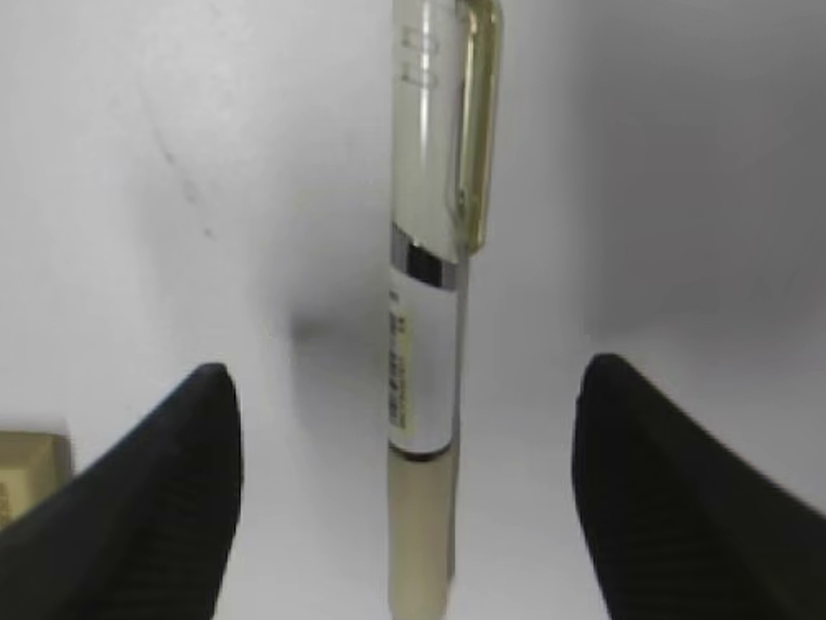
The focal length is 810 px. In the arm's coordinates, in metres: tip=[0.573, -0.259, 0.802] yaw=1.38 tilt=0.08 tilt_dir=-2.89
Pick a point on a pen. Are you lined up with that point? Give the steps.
Pen: pixel (445, 5)
Spot straight below the gripper: (412, 379)
Offset right in the picture ≈ 0.005 m
Offset up in the picture ≈ 0.059 m
Picture right, in the arm's axes = (cos(yaw), sin(yaw)) = (cos(1.38), sin(1.38)) = (0.190, 0.982)
Picture up, in the arm's axes = (-sin(yaw), cos(yaw)) = (-0.982, 0.190)
Move = offset right × picture right + offset up × picture up = 0.005 × (0.190, 0.982) + 0.059 × (-0.982, 0.190) = (-0.057, 0.016) m
Goal = tip + move = (0.573, -0.259) + (-0.057, 0.016) = (0.516, -0.243) m
Length of the move = √((-0.057)² + 0.016²) = 0.059 m
Lined up (within 0.02 m)? 0.059 ≥ 0.02, so no
